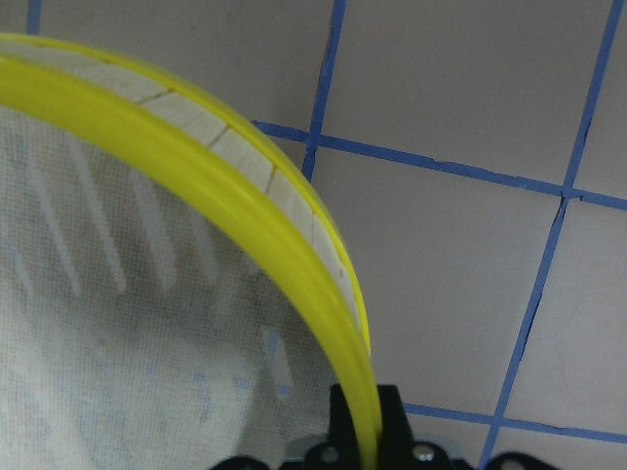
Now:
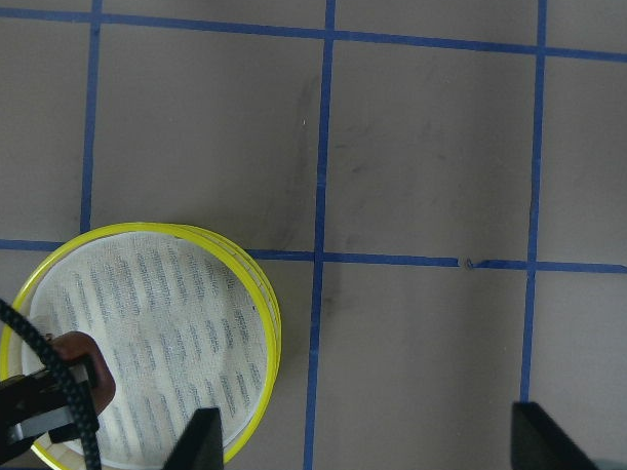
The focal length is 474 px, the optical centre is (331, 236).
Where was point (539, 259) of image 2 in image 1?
[324, 132]
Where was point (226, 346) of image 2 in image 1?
out of view
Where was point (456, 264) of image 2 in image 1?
hidden
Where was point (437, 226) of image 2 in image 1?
[193, 64]
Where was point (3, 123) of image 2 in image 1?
out of view
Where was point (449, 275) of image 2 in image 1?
hidden
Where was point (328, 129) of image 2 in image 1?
out of view
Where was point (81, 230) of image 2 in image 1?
out of view
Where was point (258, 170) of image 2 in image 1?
out of view
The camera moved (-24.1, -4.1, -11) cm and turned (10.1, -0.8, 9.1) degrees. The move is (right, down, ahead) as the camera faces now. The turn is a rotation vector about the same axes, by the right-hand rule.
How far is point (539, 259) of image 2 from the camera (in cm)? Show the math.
Same point in image 1: (324, 132)
Lens distortion: small
Without the rotation = (324, 132) rotated by (-10.1, 0.8, -9.1) degrees = (321, 219)
Disparity in x = 321 - 539 = -218 px
Pixels from centre = 321 - 331 = -10 px
Depth = (focal length * move right - pixels from centre * move ahead) / disparity = (474 * (-24.1) - (-10) * (-11)) / (-218) = (-11423.4 - 110) / (-218) = -11533.4 / (-218) = 52.9 cm
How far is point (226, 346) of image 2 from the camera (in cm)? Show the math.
Same point in image 1: out of view, so can't triangulate
Depth by eye ~ 42.4 cm
